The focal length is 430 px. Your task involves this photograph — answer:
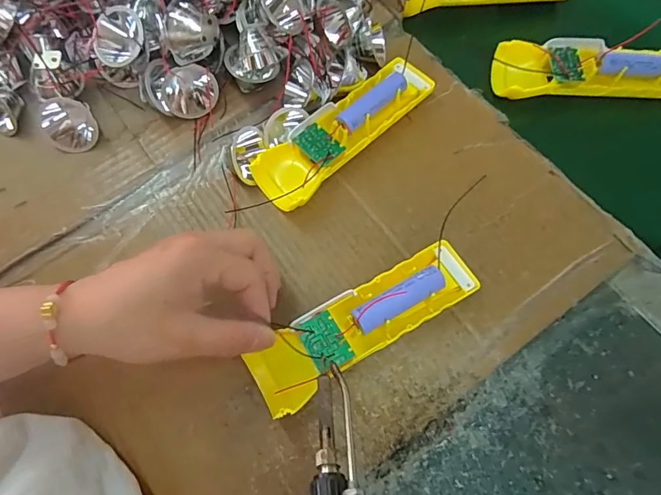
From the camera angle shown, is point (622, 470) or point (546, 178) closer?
point (622, 470)

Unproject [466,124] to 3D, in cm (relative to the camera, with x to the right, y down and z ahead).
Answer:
(10.6, -9.7, 34.8)

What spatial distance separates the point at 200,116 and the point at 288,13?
104 mm

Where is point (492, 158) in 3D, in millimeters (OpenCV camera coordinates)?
(123, -68, 338)

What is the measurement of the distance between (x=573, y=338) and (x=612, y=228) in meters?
0.082

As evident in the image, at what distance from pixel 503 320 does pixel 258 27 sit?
27.2 cm

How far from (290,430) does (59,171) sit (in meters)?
0.265

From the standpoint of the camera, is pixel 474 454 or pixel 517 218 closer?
pixel 474 454

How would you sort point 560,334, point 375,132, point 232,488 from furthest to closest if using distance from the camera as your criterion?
point 375,132, point 560,334, point 232,488

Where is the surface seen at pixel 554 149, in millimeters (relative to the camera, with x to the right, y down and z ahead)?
(205, -90, 412)

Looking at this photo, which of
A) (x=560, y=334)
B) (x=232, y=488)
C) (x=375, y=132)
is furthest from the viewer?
(x=375, y=132)

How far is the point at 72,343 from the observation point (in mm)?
213

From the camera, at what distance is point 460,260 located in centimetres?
30.0

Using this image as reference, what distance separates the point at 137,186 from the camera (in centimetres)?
33.2

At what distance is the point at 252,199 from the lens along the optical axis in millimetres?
337

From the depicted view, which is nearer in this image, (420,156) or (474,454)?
(474,454)

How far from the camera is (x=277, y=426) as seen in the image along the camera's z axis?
0.283 meters

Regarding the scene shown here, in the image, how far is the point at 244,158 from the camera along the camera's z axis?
33.6cm

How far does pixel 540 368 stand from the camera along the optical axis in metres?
0.294

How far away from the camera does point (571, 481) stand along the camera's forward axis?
27.2 centimetres

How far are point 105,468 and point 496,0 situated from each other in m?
0.460

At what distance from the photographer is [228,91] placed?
35.6cm

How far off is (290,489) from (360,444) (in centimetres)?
5.2
